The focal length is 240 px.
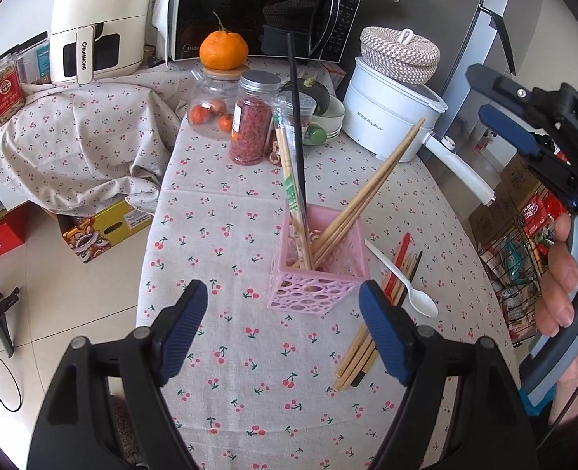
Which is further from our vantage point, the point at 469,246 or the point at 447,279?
the point at 469,246

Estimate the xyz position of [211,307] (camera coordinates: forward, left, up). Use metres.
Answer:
(0.242, 0.083, -0.079)

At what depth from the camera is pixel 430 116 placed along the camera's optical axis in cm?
38.0

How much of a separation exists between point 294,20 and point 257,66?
15.2 centimetres

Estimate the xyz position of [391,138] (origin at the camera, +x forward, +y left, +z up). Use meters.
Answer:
(0.437, -0.216, 0.197)

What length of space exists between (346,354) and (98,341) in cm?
56.4

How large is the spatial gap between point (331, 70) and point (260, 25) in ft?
1.14

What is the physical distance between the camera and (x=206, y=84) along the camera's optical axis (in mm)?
330

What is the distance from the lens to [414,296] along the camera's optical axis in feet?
1.00

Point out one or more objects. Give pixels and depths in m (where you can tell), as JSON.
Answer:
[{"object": "pink holder", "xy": [318, 267]}, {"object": "black chopstick", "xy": [297, 121], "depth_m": 0.161}, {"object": "white plastic spoon", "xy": [403, 281], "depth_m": 0.305}, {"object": "white pot", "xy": [390, 114], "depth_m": 0.396}, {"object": "table", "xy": [223, 366], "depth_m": 0.208}]

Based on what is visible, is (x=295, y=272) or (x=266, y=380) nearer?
(x=295, y=272)

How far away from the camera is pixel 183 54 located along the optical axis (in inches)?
12.90

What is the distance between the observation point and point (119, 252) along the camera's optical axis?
540 mm

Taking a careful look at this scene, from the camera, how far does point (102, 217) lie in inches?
17.72

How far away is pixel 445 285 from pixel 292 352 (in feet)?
0.92

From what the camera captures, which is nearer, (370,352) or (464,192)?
(370,352)

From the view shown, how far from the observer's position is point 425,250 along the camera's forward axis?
370 millimetres

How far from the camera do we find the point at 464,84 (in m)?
0.41
